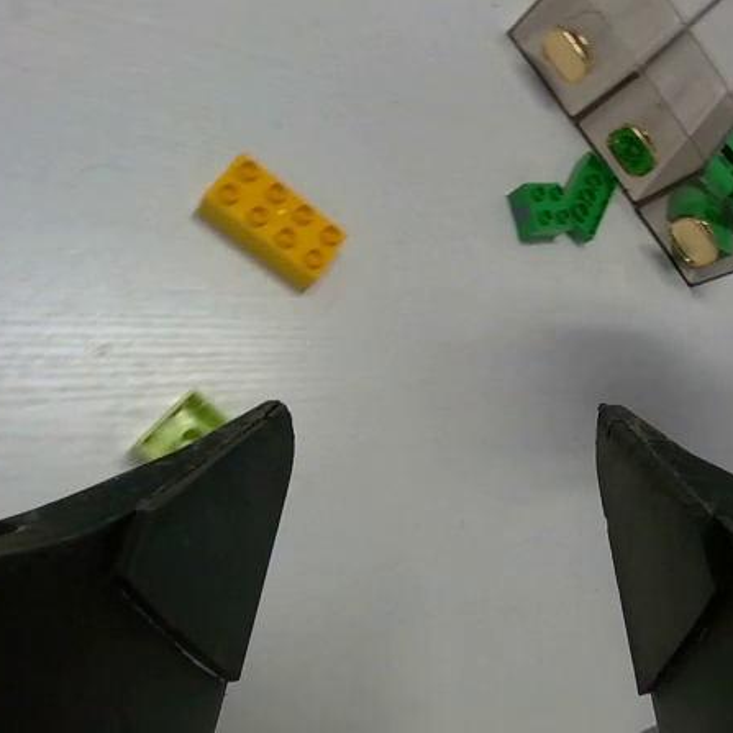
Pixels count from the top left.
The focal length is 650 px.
The bins @ x=625, y=4 is the destination. Which way should the orange brick @ x=274, y=222 be pushed: left or right?
Answer: Right
in this photo, which way does the lime brick @ x=181, y=425 have to slide to end up at the bins @ x=625, y=4: right or left?
Answer: Right
If a person carried the bins @ x=625, y=4 to the orange brick @ x=274, y=222, would they be moving it farther from the camera or closer to the camera?
Answer: Closer
Is the orange brick @ x=274, y=222 too wide for a 20 mm grip? True or false?
Answer: True
